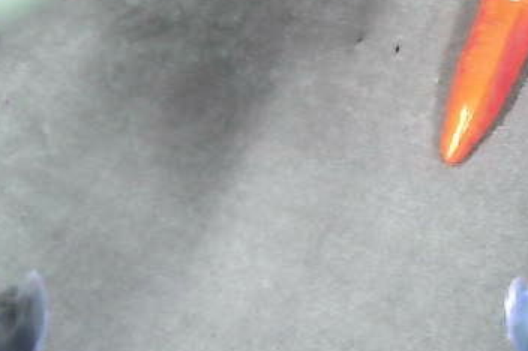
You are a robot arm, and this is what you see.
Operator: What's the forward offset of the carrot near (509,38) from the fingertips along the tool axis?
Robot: The carrot near (509,38) is 229 millimetres ahead.
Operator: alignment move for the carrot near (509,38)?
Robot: Shift 116 millimetres right and 9 millimetres up.
